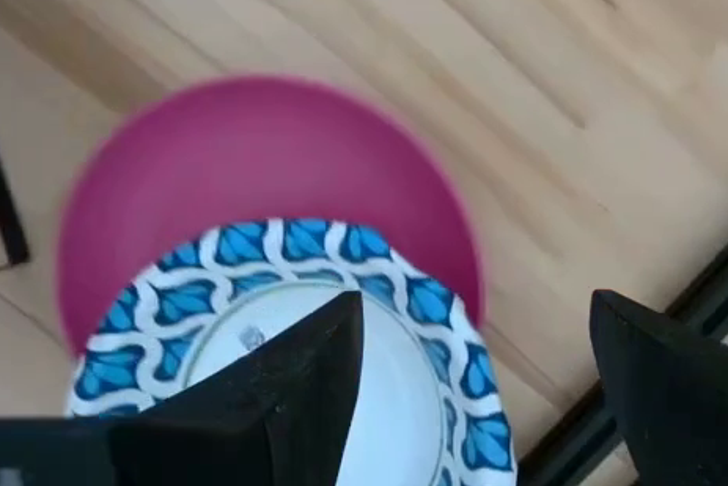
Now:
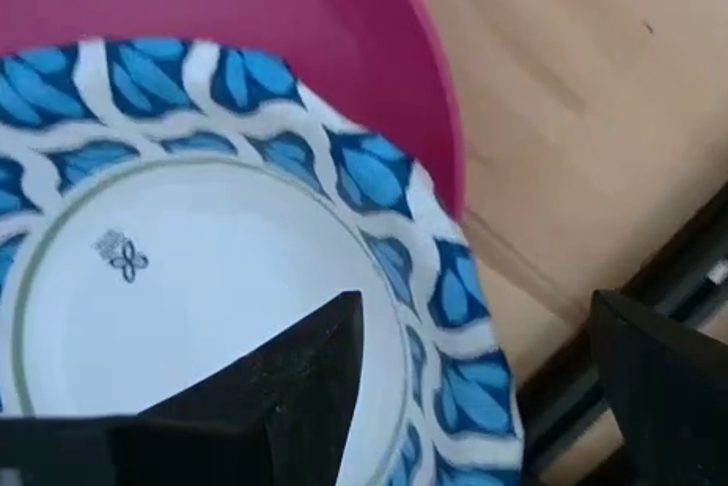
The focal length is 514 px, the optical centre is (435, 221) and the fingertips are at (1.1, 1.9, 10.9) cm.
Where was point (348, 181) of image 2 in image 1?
[414, 305]
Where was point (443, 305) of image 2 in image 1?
[469, 383]
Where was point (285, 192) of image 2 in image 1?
[367, 307]
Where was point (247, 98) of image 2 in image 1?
[360, 254]
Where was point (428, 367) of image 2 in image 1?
[458, 425]
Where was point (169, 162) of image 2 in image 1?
[295, 284]
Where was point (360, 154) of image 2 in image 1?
[424, 290]
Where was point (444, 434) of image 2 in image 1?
[466, 469]
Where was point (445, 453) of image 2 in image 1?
[467, 482]
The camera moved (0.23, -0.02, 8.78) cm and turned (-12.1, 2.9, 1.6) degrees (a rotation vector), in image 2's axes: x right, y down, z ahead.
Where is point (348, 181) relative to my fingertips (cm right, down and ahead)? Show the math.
In image 1: (414, 305)
Lens distortion: small
Corrected for the turn = (414, 305) rotated by (12.1, -2.9, -1.6) degrees = (389, 197)
Parallax in x = 389 − 348 = 41 px
Pixels from centre = 389 − 435 = -46 px
Depth = (focal length × move right − pixels from centre × move ahead) / parallax = (514 × 0.23 − (-46) × 8.78) / 41 = (118.22 − (-403.88)) / 41 = 522.1 / 41 = 12.7 cm
Right of the camera = (x − centre x) × depth / focal length = (348 − 435) × 12.7 / 514 = -2.1 cm
Down from the camera = (y − centre y) × depth / focal length = (181 − 221) × 12.7 / 514 = -1.0 cm
From the fingertips = (right, down, depth) − fingertips = (-2.1, -1.0, 12.7) − (1.1, 1.9, 10.9) = (-3.2, -2.9, 1.8) cm
Between the fingers? no
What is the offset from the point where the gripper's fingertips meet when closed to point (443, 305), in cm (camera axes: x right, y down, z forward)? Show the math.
In image 1: (469, 383)
Lens distortion: small
Corrected for the turn = (469, 383) rotated by (12.1, -2.9, -1.6) degrees = (445, 269)
Parallax in y = 269 − 305 = -36 px
Pixels from centre = 269 − 221 = 48 px
Depth = (focal length × move down − pixels from centre × move ahead) / parallax = (514 × (-0.02) − 48 × 8.78) / (-36) = (-10.28 − 421.44) / (-36) = -431.72 / (-36) = 12.0 cm
Right of the camera = (x − centre x) × depth / focal length = (443 − 435) × 12.0 / 514 = 0.2 cm
Down from the camera = (y − centre y) × depth / focal length = (305 − 221) × 12.0 / 514 = 2.0 cm
From the fingertips = (right, down, depth) − fingertips = (0.2, 2.0, 12.0) − (1.1, 1.9, 10.9) = (-0.9, 0.1, 1.1) cm
Between the fingers? maybe
